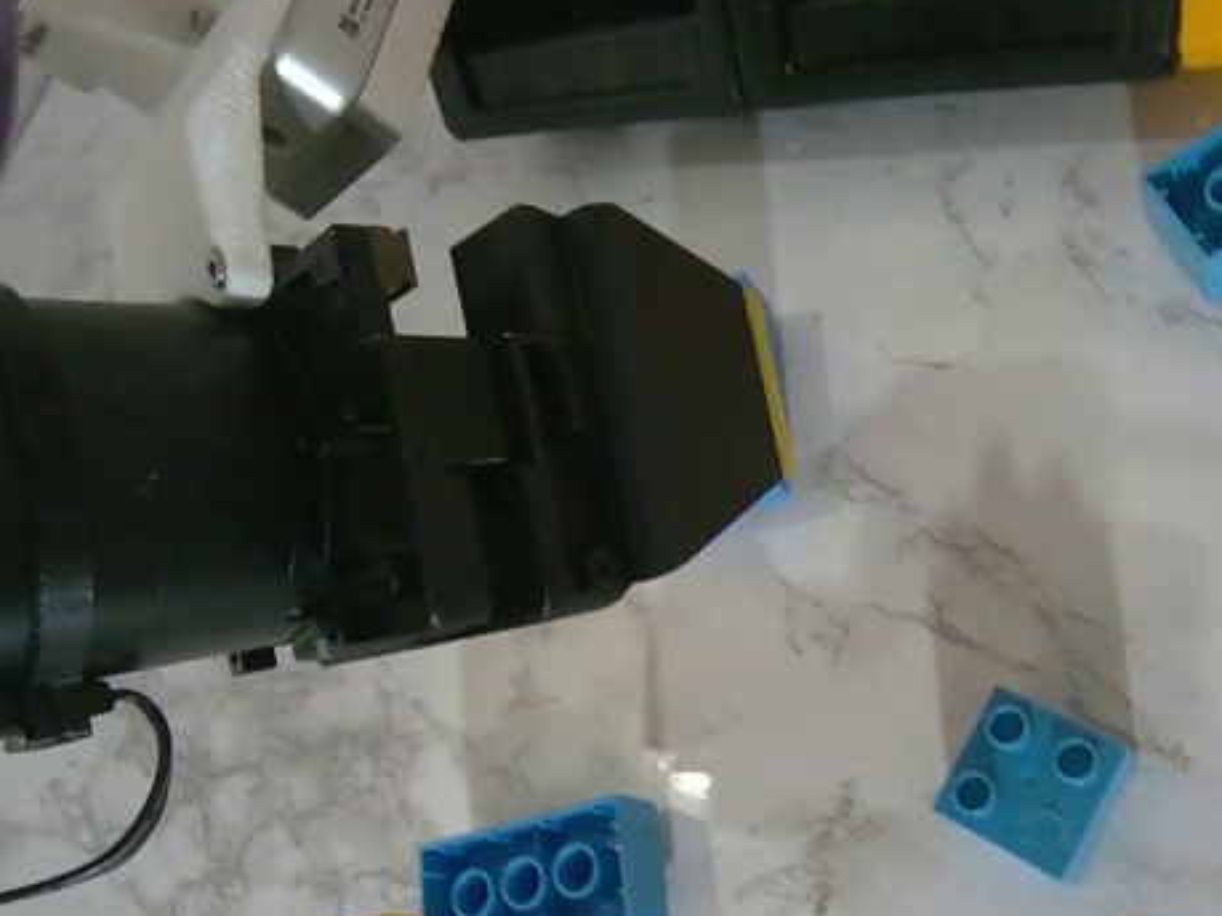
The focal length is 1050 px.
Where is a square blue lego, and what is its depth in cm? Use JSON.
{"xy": [1036, 778], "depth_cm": 22.2}
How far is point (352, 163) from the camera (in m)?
0.186
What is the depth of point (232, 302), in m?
0.161
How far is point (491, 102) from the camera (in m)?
0.351
